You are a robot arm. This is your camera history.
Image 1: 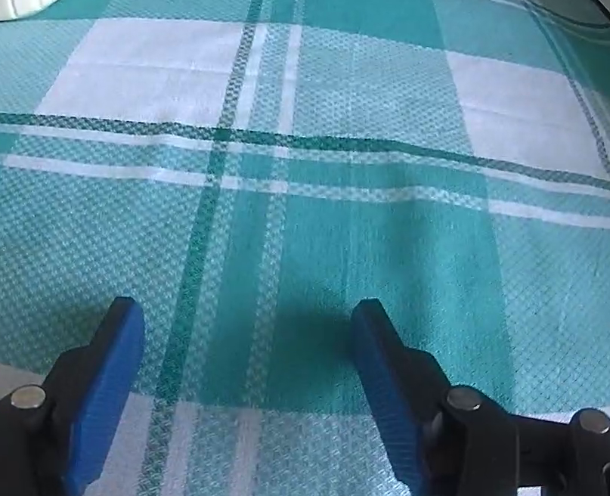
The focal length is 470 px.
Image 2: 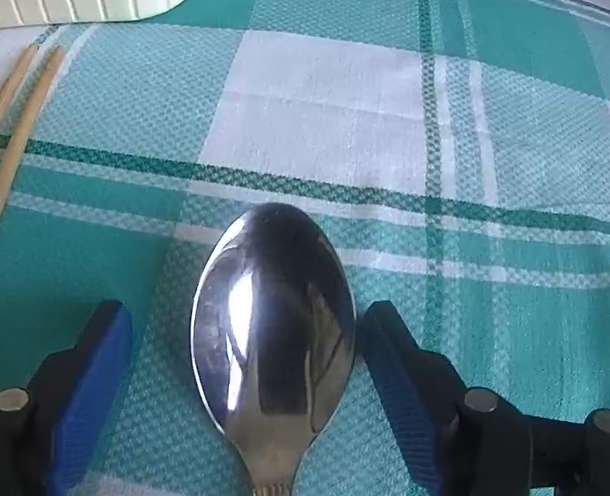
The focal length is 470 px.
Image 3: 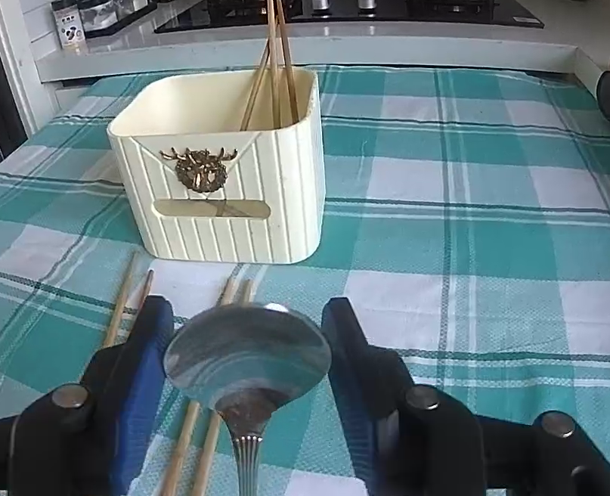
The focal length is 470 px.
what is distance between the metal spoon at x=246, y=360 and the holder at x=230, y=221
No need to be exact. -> Looks like 0.25 m.
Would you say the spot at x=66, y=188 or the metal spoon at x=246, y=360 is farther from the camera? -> The spot at x=66, y=188, it's more distant.
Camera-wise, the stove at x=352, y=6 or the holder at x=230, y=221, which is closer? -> That would be the holder.
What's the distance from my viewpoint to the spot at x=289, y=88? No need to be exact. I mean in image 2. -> The spot at x=289, y=88 sits about 0.17 m away.
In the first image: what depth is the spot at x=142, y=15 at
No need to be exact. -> Its depth is about 0.20 m.
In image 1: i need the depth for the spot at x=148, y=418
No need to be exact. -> It's roughly 0.11 m from the lens.
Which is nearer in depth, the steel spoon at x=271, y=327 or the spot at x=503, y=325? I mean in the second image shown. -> The steel spoon at x=271, y=327 is in front.
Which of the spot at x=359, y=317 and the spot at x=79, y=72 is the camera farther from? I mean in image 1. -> the spot at x=79, y=72
